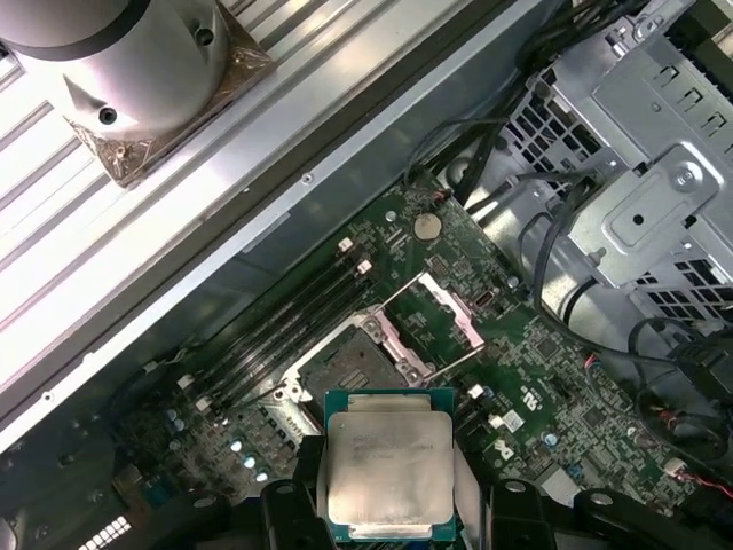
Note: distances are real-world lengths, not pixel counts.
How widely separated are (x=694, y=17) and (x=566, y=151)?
0.309 feet

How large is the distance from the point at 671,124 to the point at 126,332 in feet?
0.983

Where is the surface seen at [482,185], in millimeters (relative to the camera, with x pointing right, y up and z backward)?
(92, 74, -353)

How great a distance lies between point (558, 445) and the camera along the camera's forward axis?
12.65 inches

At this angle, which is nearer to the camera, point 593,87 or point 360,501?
point 360,501

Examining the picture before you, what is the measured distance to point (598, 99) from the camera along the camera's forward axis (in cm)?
25.6

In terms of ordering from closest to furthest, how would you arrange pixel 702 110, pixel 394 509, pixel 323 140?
pixel 394 509
pixel 323 140
pixel 702 110

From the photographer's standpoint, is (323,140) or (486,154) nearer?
(323,140)

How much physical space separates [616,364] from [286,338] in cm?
24.4

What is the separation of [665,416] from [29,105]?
0.553m

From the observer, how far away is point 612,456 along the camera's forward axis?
1.049ft

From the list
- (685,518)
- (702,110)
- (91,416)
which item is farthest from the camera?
(685,518)

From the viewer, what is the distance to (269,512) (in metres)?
0.102

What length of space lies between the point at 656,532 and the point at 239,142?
0.357 meters

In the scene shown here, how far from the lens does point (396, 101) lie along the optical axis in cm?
18.8

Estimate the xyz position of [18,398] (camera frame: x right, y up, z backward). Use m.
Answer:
(-0.139, -0.048, -0.181)

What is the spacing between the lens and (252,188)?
0.609 feet

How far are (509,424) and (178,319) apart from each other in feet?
0.765

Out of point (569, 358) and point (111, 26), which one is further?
point (569, 358)

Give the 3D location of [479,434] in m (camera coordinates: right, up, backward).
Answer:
(0.078, -0.104, -0.305)

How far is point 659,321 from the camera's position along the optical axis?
34.1 cm

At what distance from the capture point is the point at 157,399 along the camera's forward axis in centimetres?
32.8

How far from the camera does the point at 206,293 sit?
24.7 cm
